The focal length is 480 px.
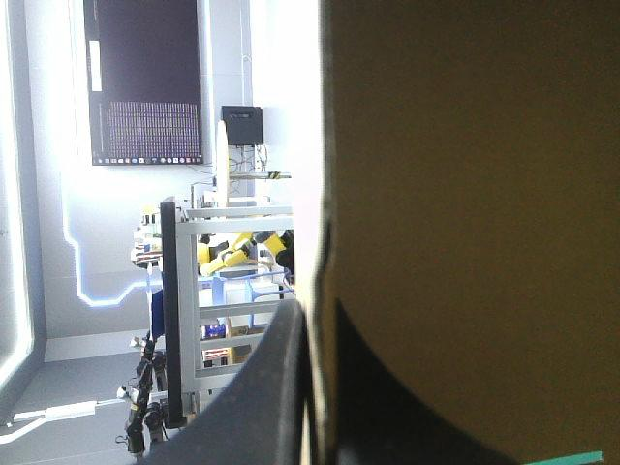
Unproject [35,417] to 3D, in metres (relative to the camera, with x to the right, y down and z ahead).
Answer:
(-1.160, 0.894, 2.073)

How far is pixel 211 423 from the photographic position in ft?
0.223

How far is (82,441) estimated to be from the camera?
4.041m

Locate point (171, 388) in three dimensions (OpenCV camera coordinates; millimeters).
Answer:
(-469, 631, 1688)

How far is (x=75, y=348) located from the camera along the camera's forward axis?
6.055m

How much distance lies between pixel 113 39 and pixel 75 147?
55.64 inches

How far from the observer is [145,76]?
6040mm

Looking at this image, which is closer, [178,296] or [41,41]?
[178,296]

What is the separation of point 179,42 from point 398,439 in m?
6.602

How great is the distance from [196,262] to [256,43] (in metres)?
4.860

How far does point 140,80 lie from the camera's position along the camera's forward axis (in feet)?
19.784

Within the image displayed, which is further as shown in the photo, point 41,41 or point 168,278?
point 41,41

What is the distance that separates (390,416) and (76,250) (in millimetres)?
6691

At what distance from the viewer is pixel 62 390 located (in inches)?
209.29

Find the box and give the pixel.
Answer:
(464, 193)

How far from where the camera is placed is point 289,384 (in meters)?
0.080

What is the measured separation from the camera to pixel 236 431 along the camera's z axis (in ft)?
0.215
